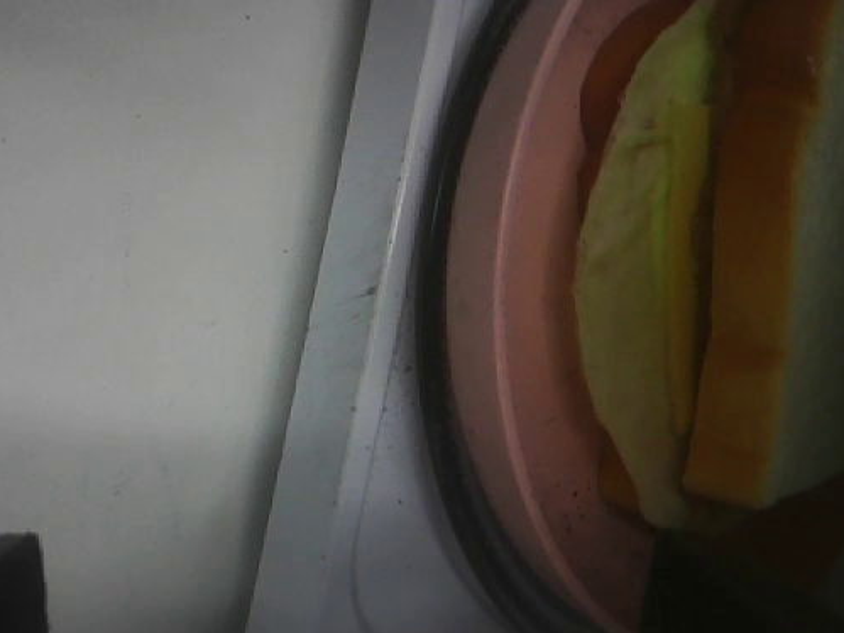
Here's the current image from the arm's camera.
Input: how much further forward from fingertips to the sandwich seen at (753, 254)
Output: 0.088 m more.
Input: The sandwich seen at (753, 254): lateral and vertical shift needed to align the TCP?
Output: Roughly 0.095 m right and 0.028 m up.
